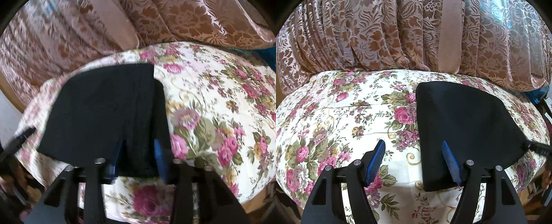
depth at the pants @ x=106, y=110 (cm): 15.9
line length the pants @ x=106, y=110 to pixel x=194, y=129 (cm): 14.9
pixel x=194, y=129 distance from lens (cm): 16.4
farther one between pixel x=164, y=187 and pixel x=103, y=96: pixel x=103, y=96
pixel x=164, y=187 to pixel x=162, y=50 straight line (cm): 42.8
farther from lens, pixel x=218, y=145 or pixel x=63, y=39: pixel x=63, y=39
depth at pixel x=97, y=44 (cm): 39.0
